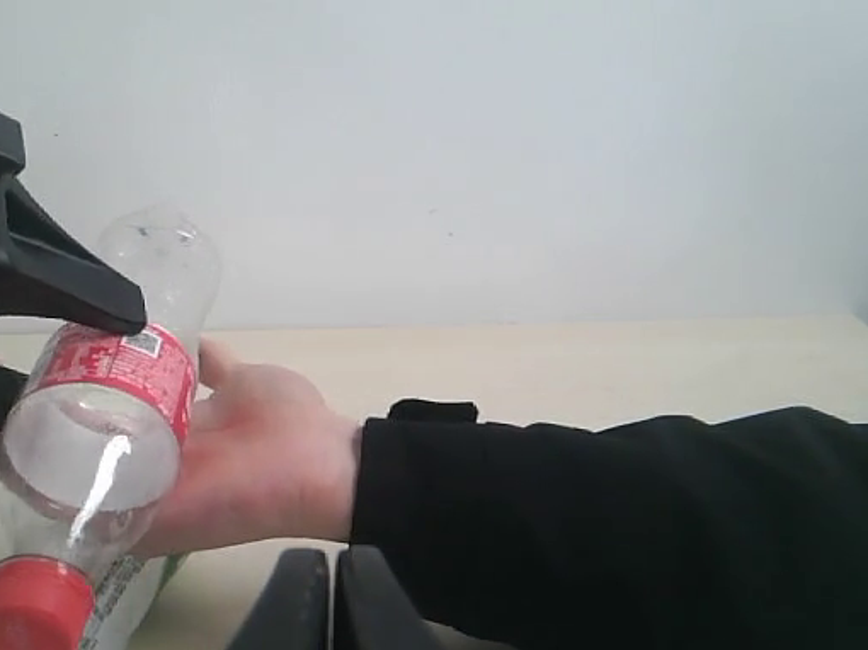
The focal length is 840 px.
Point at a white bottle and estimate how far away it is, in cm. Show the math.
Location: (85, 458)
Opposite edges: (18, 401), (172, 481)
Size in pixels = √((172 − 18)² + (481 − 401)²) = 174 px
Real size ≈ 5.3 cm
Depth = focal length × real size ÷ size in pixels = 840 × 5.3 ÷ 174 = 25.6 cm
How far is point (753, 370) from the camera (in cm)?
61.4
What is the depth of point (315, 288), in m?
0.682
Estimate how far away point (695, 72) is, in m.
0.592
